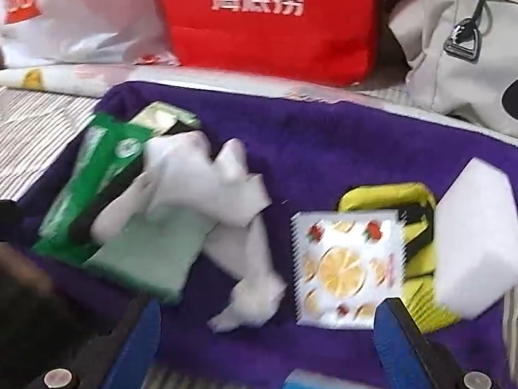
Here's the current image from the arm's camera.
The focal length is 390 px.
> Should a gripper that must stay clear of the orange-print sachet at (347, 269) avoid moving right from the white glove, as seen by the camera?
yes
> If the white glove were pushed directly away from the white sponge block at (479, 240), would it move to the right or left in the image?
left
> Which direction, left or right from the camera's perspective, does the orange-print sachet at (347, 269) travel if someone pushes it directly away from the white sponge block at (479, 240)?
left
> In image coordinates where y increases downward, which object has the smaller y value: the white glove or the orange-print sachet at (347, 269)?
the white glove
